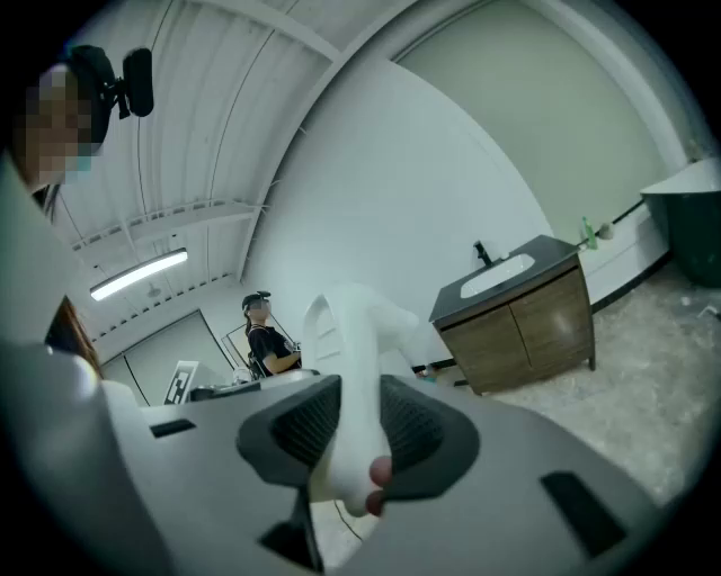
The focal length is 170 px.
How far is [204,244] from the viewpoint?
1.807 metres

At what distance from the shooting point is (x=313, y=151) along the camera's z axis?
1306mm

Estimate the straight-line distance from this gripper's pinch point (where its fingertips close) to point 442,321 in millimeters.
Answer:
828

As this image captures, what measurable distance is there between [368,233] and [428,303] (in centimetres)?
74.3

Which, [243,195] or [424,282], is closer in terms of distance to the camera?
[424,282]

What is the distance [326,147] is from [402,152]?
715 mm

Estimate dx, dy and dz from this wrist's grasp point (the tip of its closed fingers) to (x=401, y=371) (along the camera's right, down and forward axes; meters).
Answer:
(0.380, 0.729, 1.359)

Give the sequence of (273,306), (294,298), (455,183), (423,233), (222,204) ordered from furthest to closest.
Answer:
(273,306) > (294,298) > (222,204) > (423,233) > (455,183)

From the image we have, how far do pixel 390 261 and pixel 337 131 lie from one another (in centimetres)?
121.6

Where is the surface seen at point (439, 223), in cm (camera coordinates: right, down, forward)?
(53.0, -43.7, 104.9)

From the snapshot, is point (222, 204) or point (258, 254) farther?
point (258, 254)

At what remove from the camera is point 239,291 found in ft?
9.356

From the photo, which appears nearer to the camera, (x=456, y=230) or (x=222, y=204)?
(x=456, y=230)

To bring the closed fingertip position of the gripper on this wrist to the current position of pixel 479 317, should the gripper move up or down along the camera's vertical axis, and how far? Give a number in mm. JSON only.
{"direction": "down", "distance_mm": 90}

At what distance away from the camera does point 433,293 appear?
4.105 feet

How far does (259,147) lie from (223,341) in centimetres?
283.9

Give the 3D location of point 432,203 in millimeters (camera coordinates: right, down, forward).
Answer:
(474, -570, 1025)

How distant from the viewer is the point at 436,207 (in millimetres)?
1021

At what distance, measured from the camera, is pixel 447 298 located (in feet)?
3.126

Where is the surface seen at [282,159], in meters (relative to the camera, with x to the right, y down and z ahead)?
(-0.878, -1.430, 1.520)

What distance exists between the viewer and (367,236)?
1.368m

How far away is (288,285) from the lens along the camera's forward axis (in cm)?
223.9

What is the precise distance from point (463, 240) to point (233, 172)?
2.204 m

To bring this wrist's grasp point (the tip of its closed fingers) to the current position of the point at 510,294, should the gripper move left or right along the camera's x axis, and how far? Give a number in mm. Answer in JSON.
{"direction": "right", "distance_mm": 649}

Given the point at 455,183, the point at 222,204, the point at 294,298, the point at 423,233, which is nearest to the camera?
the point at 455,183

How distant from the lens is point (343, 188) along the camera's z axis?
1.314m

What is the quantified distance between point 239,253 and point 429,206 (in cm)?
284.8
